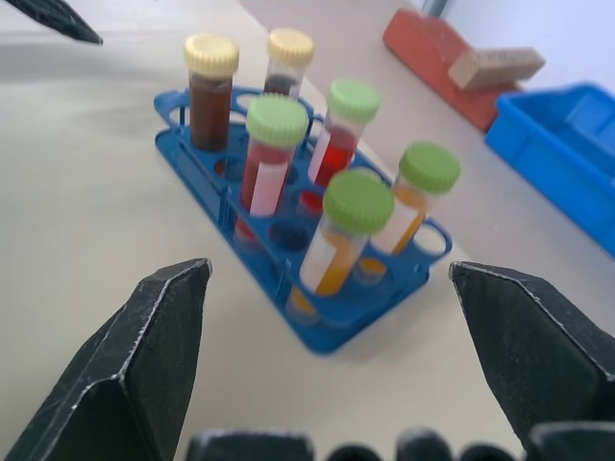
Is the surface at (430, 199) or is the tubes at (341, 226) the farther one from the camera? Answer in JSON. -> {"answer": "surface at (430, 199)"}
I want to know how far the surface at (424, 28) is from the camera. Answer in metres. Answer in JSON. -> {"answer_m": 0.571}
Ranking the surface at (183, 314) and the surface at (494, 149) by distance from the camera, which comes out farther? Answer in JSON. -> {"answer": "surface at (494, 149)"}
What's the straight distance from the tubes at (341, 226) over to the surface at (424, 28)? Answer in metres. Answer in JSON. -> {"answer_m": 0.517}
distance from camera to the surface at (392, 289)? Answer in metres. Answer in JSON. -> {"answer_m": 0.249}
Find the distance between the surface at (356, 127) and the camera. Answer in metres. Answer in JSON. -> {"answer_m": 0.253}
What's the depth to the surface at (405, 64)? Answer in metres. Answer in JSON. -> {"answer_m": 0.597}
